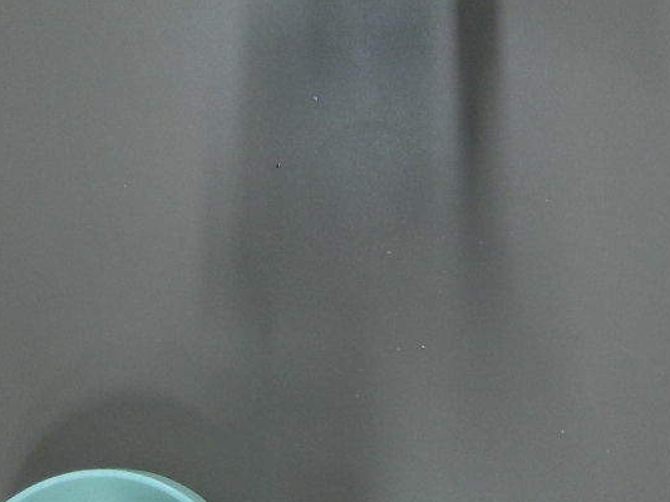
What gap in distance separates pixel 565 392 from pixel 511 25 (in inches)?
8.04

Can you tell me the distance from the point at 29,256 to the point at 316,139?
0.557 feet

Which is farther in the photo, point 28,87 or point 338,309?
point 28,87

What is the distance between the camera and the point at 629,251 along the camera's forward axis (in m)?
0.307

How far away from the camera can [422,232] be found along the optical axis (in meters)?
0.313

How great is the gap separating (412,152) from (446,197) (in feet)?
0.103

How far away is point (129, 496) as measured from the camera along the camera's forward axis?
0.270 m

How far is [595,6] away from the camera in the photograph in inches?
12.90

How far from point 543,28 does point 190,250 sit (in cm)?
23.4

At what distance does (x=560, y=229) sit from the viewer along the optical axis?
31.0cm

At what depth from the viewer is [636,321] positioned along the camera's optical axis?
0.990 ft

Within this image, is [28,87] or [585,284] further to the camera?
[28,87]

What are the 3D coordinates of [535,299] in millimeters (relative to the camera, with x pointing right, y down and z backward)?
(106, 26, -306)

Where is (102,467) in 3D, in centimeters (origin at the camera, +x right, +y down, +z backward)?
(-12.1, 11.2, -30.2)

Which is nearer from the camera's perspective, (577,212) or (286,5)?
(577,212)

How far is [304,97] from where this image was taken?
1.074 ft

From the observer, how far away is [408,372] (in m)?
0.303

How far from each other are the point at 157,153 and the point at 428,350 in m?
0.184

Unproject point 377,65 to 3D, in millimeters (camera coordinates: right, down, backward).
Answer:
(24, -104, -328)

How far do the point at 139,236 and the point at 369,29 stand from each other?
0.173 meters

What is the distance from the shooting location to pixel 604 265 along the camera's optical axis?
307 mm
